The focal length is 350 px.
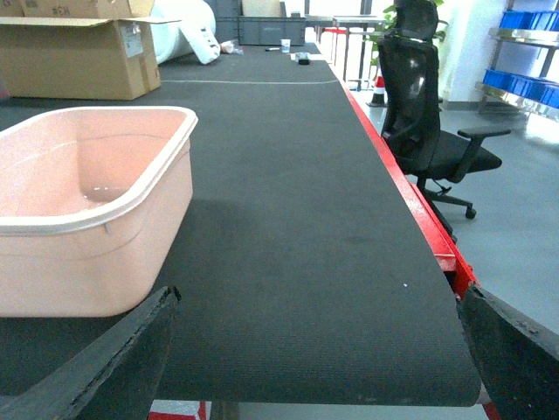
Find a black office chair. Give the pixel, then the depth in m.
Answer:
(428, 130), 1.611 m

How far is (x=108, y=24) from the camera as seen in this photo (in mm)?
1064

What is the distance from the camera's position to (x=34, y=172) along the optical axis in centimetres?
48.2

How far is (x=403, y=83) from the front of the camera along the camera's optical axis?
1.607 metres

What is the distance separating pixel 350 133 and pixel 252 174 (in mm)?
346

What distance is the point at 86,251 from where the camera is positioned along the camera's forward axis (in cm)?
29.4

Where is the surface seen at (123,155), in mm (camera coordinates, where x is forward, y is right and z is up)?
(555, -256, 99)

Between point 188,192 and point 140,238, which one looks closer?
point 140,238

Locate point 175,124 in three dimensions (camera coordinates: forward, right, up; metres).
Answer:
(0.530, -0.166, 0.142)

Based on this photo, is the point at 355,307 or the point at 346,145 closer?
the point at 355,307

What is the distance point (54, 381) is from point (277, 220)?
475 mm

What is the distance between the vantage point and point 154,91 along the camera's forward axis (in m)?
1.317

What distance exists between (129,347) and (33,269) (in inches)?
11.51

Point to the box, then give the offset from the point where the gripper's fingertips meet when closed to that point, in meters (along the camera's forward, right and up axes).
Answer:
[88, 228], offset (0.171, -0.162, 0.014)

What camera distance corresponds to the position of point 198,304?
1.282 feet

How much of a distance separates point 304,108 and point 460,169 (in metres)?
0.964

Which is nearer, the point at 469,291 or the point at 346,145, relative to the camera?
the point at 469,291

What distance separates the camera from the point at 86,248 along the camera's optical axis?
0.957 feet

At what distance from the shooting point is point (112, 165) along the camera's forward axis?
562 millimetres
